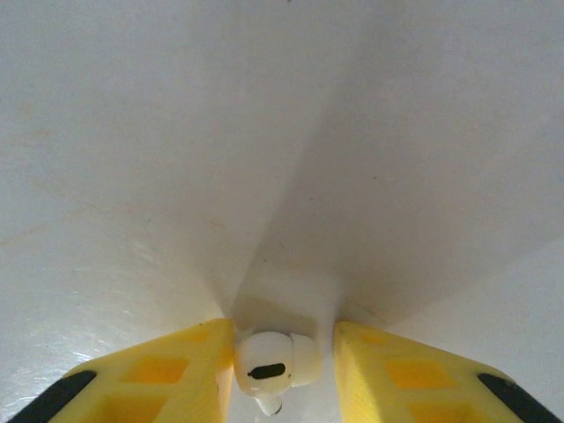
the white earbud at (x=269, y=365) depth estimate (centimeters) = 8.2
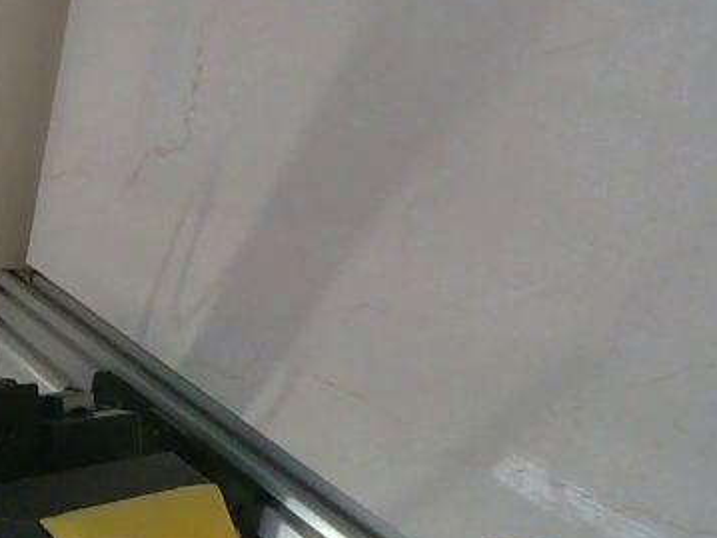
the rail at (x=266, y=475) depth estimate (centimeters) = 48.2
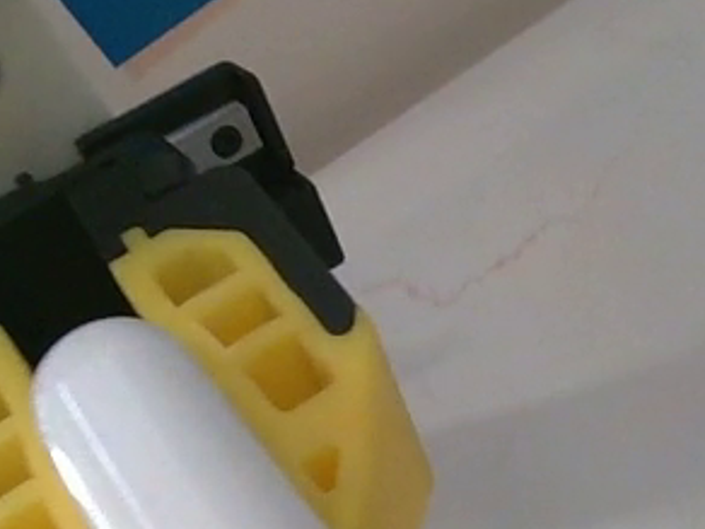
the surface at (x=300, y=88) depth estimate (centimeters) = 74.5
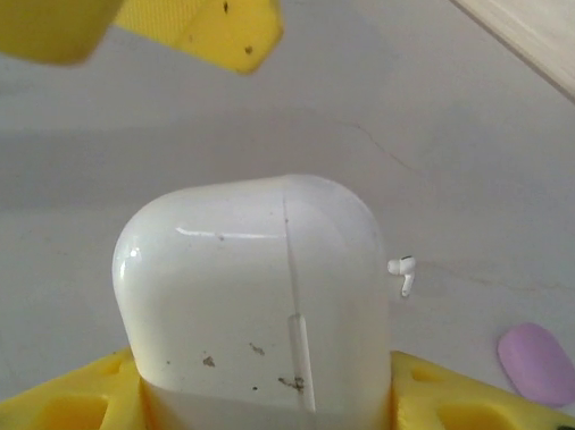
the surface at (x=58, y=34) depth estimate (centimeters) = 6.1
